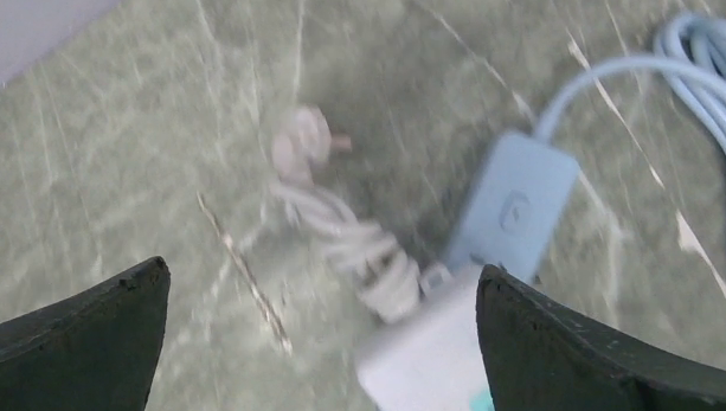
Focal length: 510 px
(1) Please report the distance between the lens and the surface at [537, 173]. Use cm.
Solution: The camera is 26.0 centimetres from the surface at [537, 173].
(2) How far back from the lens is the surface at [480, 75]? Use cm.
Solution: Roughly 28.5 centimetres.
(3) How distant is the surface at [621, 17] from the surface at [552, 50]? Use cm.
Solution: That's roughly 4.0 centimetres.
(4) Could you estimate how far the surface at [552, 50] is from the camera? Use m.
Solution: Its depth is about 0.283 metres.
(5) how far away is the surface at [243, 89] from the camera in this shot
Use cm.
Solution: It's roughly 28.9 centimetres from the lens.
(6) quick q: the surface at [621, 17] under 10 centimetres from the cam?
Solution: no
